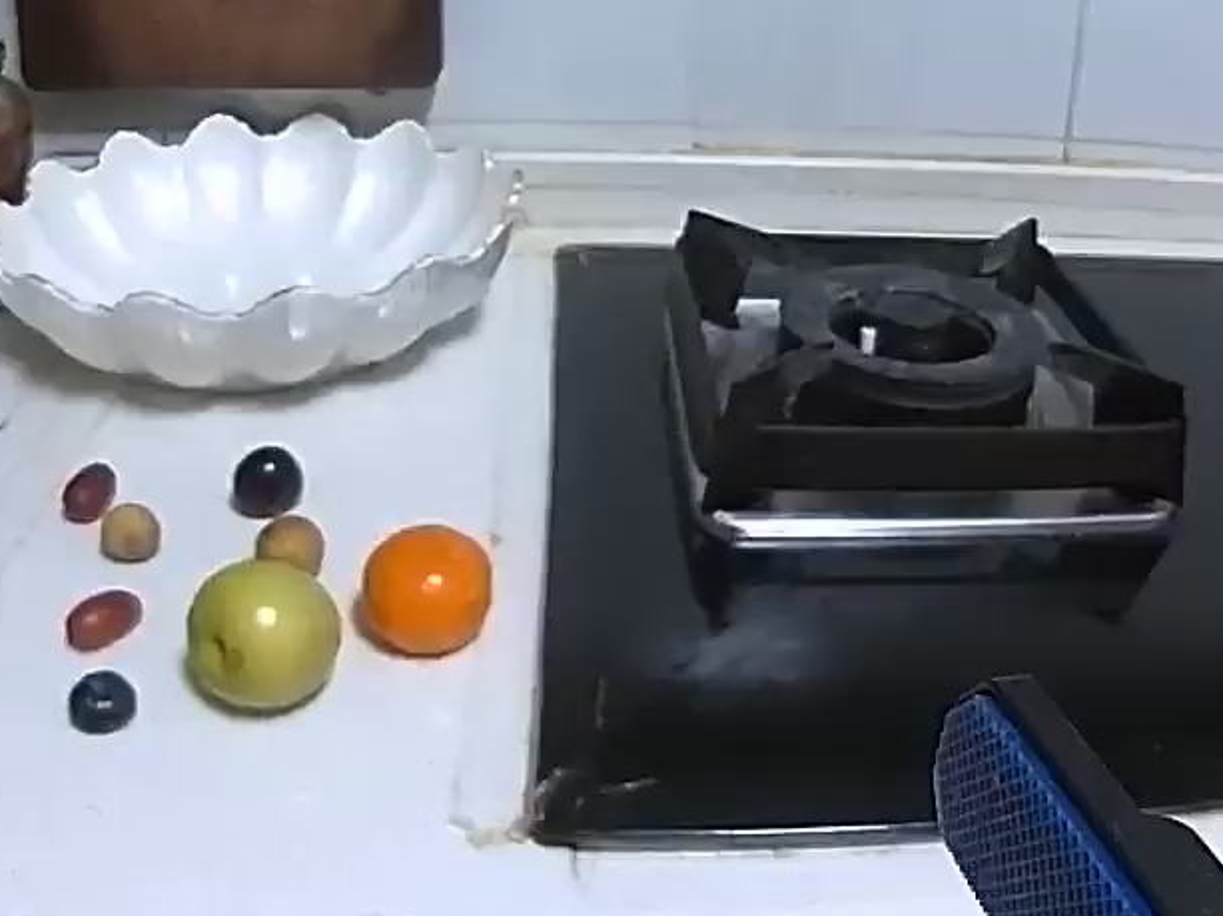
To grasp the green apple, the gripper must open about 0.048 metres.
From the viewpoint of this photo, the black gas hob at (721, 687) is 0.377 metres away.
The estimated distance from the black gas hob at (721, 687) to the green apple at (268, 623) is 0.146 metres.
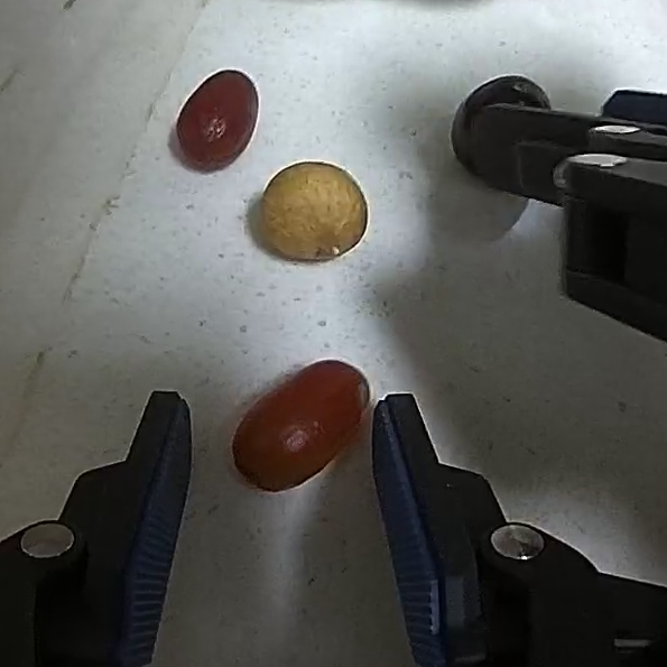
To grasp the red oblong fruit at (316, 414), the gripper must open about 0.017 metres.
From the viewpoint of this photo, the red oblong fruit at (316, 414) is 0.120 metres away.
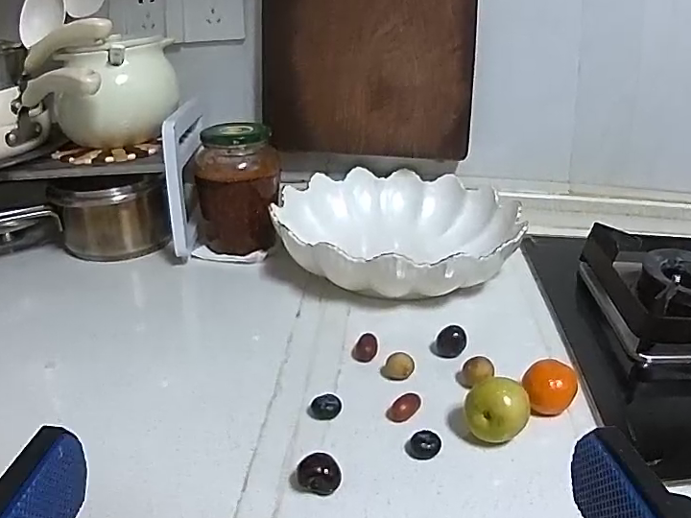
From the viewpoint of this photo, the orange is 0.422 metres away.
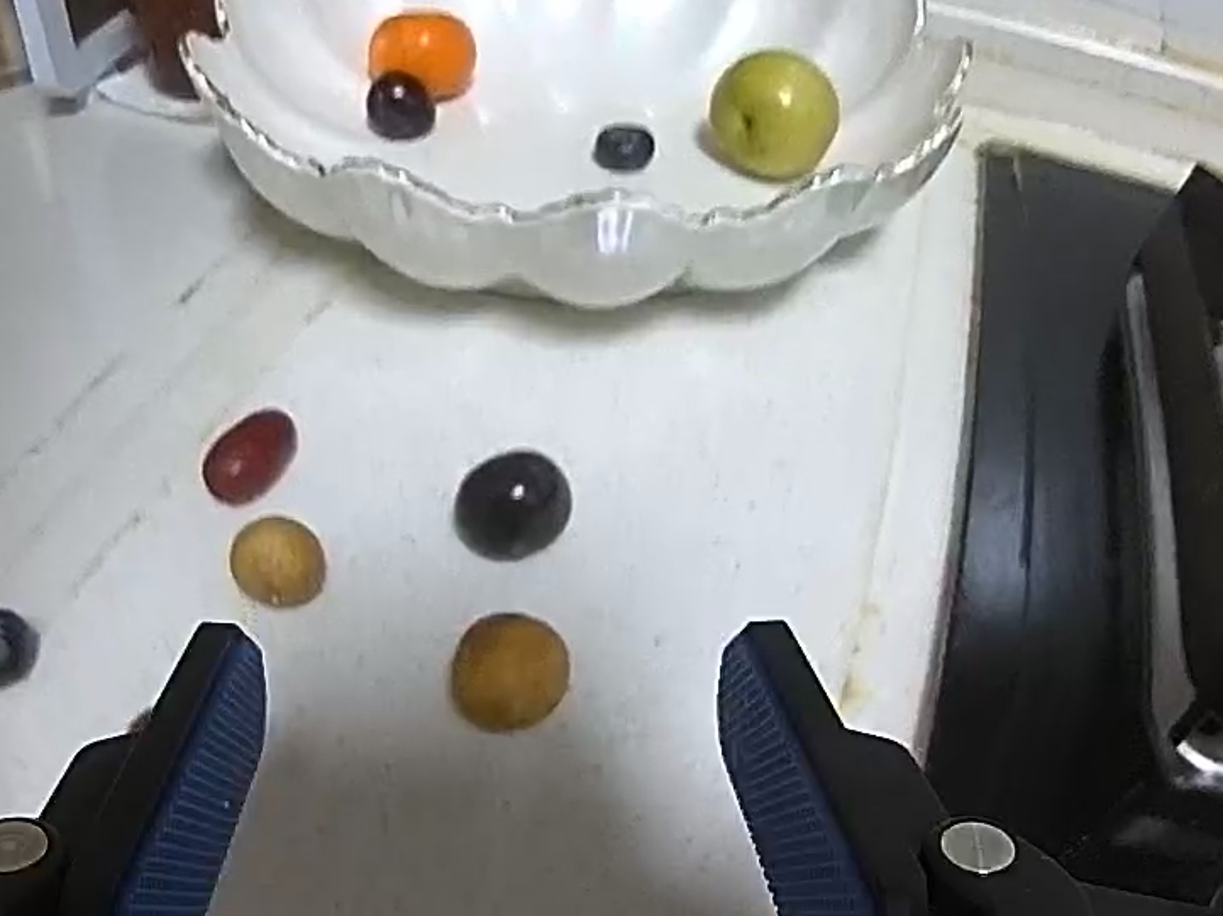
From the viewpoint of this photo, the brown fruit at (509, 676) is 0.212 metres away.
